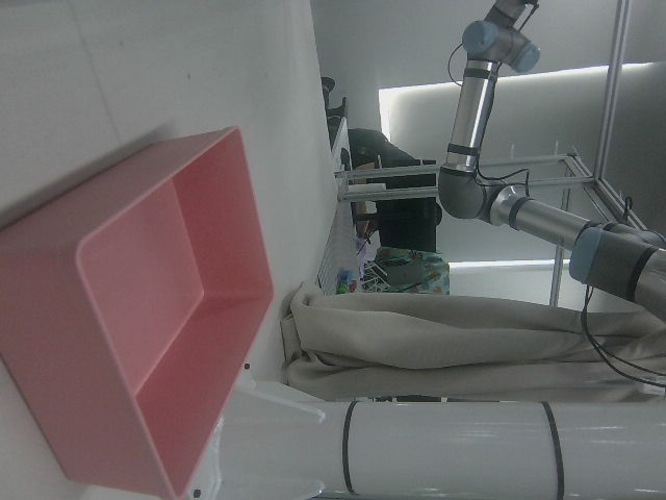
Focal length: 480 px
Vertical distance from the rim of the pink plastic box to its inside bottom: 10 centimeters
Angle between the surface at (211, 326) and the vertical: 0°
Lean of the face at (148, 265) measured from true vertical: 89°
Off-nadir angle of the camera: 80°
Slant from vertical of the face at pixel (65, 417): 4°
